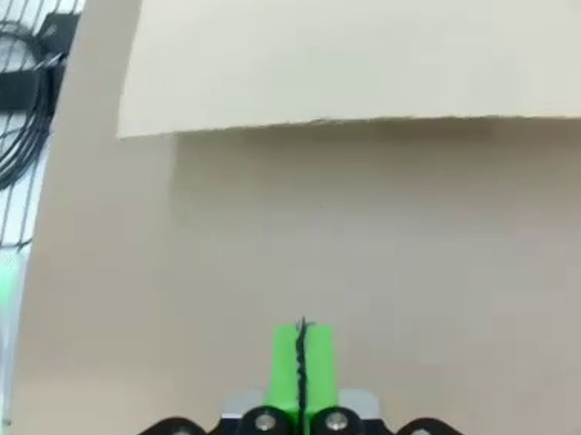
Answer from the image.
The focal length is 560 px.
- the point at column 91, row 109 range from camera: 0.431 m
- 3D distance between the point at column 92, row 328 and the point at column 511, row 97: 0.323 m
- the point at column 184, row 334 depth: 0.375 m
- which nearer the point at column 511, row 97 vs the point at column 92, row 328: the point at column 511, row 97
